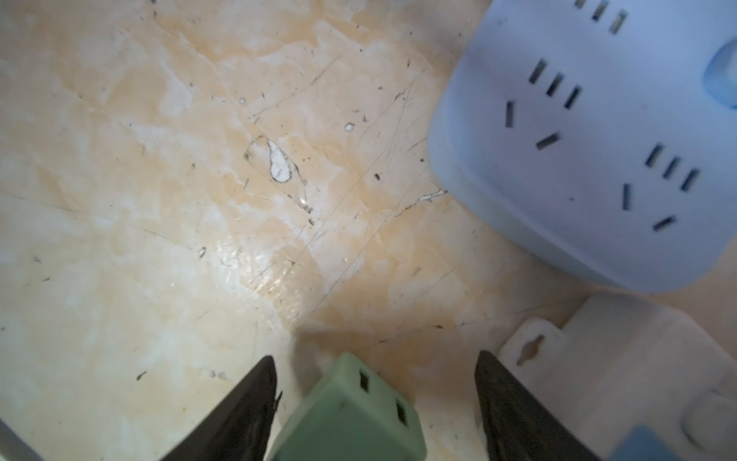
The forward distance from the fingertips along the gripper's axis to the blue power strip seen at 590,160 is 1.5 centimeters.
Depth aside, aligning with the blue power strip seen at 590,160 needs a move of 6.6 centimeters right and 6.9 centimeters up.
